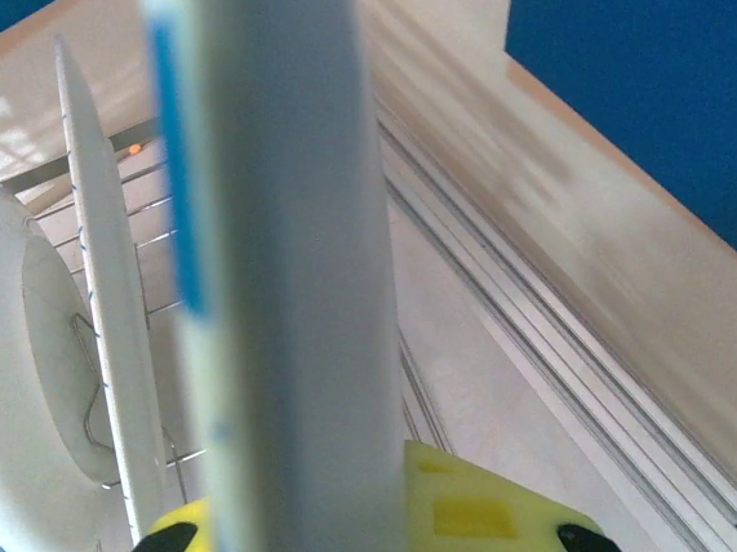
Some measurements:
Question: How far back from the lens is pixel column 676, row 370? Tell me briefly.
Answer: Pixel column 676, row 370 appears at a camera distance of 12.1 inches.

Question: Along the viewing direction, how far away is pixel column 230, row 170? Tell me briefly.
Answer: The distance from the camera to pixel column 230, row 170 is 2.6 inches.

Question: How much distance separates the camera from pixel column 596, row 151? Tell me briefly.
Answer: The estimated depth of pixel column 596, row 151 from the camera is 10.2 inches.

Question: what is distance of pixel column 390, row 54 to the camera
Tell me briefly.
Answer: Pixel column 390, row 54 has a depth from the camera of 16.1 inches.

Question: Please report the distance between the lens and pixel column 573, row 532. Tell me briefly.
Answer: Looking through the camera, pixel column 573, row 532 is about 2.4 inches away.

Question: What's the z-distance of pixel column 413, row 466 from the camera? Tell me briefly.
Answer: In this image, the depth of pixel column 413, row 466 is roughly 3.1 inches.

